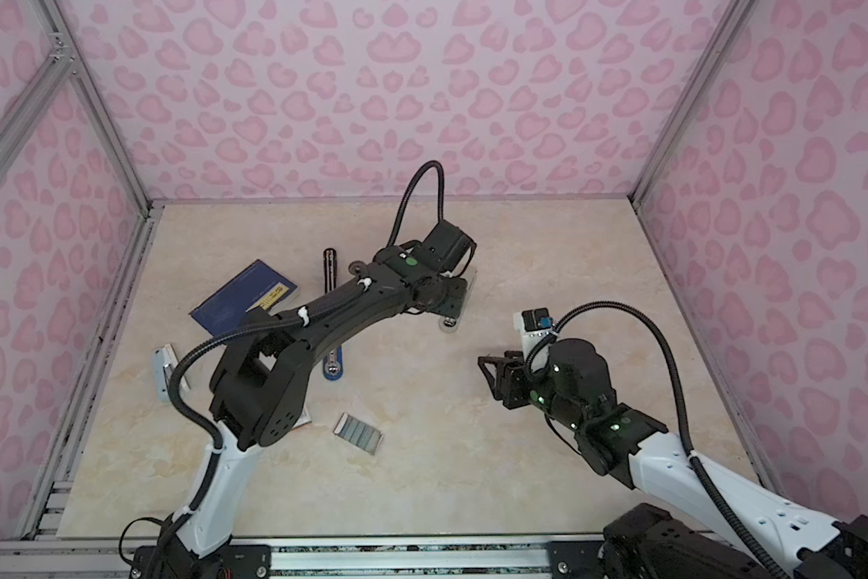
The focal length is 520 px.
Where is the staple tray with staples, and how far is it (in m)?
(351, 428), 0.884 m
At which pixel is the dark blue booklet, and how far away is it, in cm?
(264, 287), 106.1 cm
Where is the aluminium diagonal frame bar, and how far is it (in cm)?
(53, 75), 87.6 cm
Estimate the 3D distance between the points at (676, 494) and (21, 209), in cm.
99.5
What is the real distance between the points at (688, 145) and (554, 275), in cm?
39.7
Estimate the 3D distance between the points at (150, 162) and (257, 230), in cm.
28.6
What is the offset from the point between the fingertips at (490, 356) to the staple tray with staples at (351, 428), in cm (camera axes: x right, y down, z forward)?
-23.2, 12.8, 2.4
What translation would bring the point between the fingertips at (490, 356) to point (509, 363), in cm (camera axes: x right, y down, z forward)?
0.7, -1.0, -8.9
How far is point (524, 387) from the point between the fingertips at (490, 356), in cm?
11.1
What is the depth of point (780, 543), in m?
0.449
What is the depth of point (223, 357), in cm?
55.3
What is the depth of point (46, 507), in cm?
82.4
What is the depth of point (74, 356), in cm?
99.6
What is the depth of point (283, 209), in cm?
121.9
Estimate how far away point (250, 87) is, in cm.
103.3
